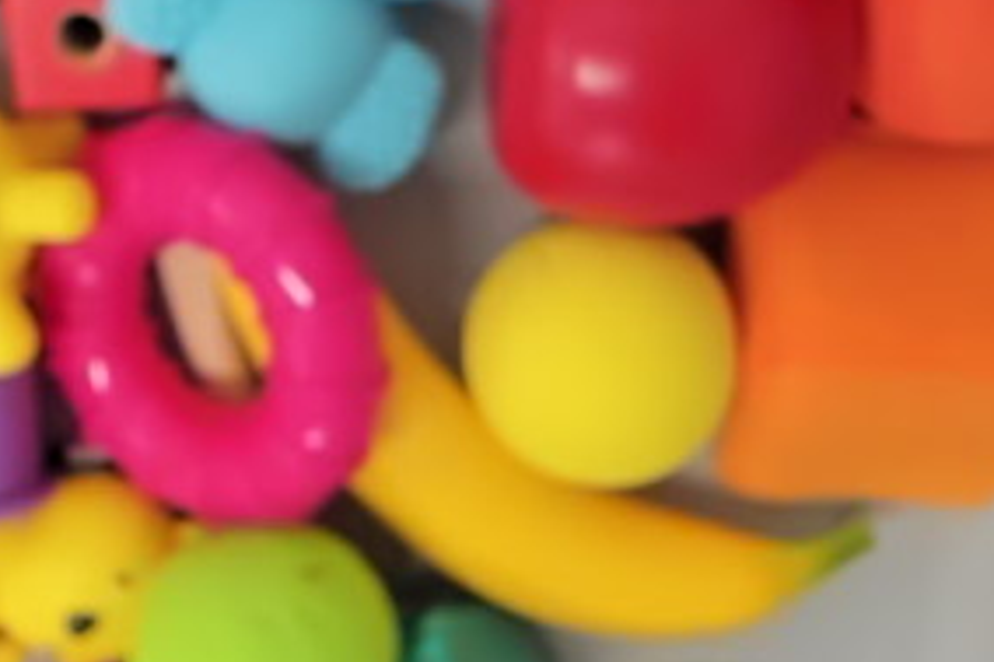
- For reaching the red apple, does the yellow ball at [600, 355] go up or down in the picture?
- Up.
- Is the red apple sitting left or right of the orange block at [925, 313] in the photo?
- Left.
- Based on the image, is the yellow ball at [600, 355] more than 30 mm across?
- Yes.
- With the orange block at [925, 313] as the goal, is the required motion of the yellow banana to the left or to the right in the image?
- Right.
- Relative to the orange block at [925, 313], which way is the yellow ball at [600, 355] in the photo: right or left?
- Left.
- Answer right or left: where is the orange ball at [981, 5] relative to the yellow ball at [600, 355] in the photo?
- Right.
